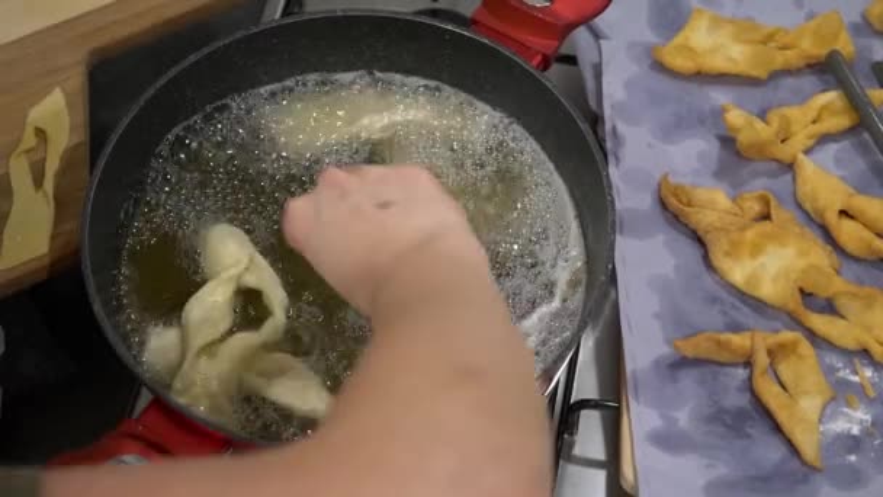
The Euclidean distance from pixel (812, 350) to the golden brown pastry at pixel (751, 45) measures 20 centimetres.
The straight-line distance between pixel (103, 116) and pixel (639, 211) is 29 centimetres.
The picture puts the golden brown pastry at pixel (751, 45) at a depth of 79 centimetres.
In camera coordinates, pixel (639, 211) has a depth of 74 centimetres.
